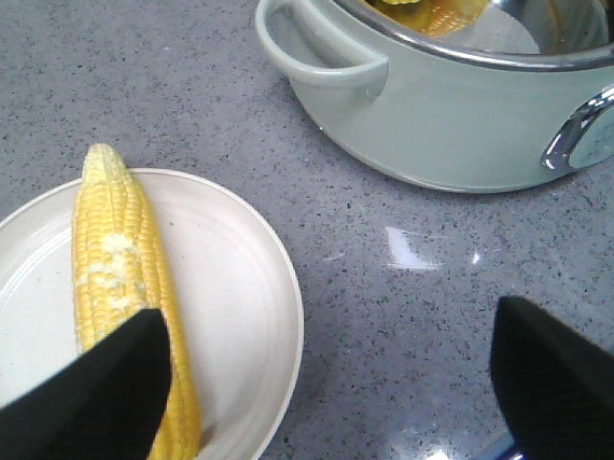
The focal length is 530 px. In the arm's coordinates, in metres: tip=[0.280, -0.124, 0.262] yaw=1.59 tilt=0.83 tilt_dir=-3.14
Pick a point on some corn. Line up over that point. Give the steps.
Corn: at (121, 274)
Going straight down, the gripper lands at: (316, 408)
Offset right in the image ≈ -0.101 m
Offset up in the image ≈ 0.060 m
Image right, in the arm's axes = (cos(yaw), sin(yaw)) = (cos(1.59), sin(1.59)) = (-0.019, 1.000)
Image up, in the arm's axes = (-sin(yaw), cos(yaw)) = (-1.000, -0.019)
Move = offset right × image right + offset up × image up = -0.101 × (-0.019, 1.000) + 0.060 × (-1.000, -0.019) = (-0.058, -0.102) m
New position = tip + move = (0.280, -0.124) + (-0.058, -0.102) = (0.222, -0.226) m
Length of the move = √((-0.058)² + (-0.102)²) = 0.117 m
Lined up before the move (within 0.02 m)? 0.117 ≥ 0.02, so no
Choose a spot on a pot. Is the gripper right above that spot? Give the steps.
Pot: at (513, 101)
Going straight down, the gripper lands at: (316, 408)
Offset right in the image ≈ 0.089 m
Offset up in the image ≈ 0.126 m
Image right, in the arm's axes = (cos(yaw), sin(yaw)) = (cos(1.59), sin(1.59)) = (-0.019, 1.000)
Image up, in the arm's axes = (-sin(yaw), cos(yaw)) = (-1.000, -0.019)
Move = offset right × image right + offset up × image up = 0.089 × (-0.019, 1.000) + 0.126 × (-1.000, -0.019) = (-0.128, 0.087) m
New position = tip + move = (0.280, -0.124) + (-0.128, 0.087) = (0.152, -0.037) m
Length of the move = √((-0.128)² + 0.087²) = 0.155 m
Lined up (within 0.02 m)? 0.155 ≥ 0.02, so no
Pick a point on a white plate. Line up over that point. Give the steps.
White plate: at (238, 290)
Going straight down, the gripper lands at: (316, 408)
Offset right in the image ≈ -0.047 m
Offset up in the image ≈ 0.065 m
Image right, in the arm's axes = (cos(yaw), sin(yaw)) = (cos(1.59), sin(1.59)) = (-0.019, 1.000)
Image up, in the arm's axes = (-sin(yaw), cos(yaw)) = (-1.000, -0.019)
Move = offset right × image right + offset up × image up = -0.047 × (-0.019, 1.000) + 0.065 × (-1.000, -0.019) = (-0.064, -0.048) m
New position = tip + move = (0.280, -0.124) + (-0.064, -0.048) = (0.216, -0.172) m
Length of the move = √((-0.064)² + (-0.048)²) = 0.080 m
Lined up before the move (within 0.02 m)? 0.080 ≥ 0.02, so no
